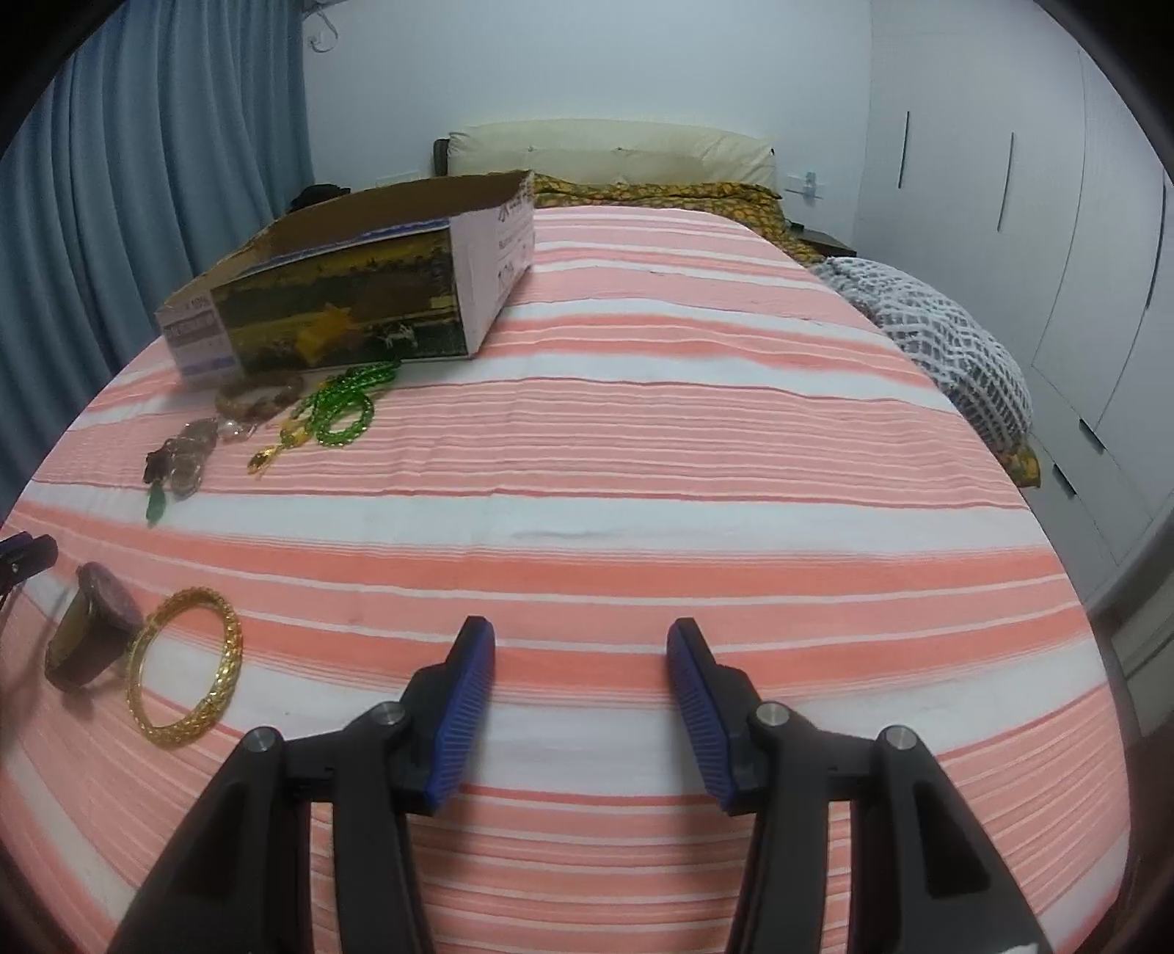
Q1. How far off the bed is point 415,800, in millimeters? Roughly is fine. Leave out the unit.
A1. 43

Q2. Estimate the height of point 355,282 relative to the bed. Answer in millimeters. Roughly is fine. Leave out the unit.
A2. 57

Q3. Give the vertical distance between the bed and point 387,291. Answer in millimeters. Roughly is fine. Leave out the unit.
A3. 48

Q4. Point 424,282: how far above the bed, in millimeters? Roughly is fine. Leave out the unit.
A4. 50

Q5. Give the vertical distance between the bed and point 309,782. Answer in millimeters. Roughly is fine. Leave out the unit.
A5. 45

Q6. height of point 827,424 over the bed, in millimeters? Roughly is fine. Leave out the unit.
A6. 0

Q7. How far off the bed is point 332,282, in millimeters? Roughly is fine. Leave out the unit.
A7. 60

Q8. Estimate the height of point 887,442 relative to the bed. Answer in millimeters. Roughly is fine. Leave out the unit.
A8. 0

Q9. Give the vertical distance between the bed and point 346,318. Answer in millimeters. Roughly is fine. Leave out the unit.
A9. 35

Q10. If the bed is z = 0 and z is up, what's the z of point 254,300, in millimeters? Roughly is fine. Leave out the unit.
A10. 62

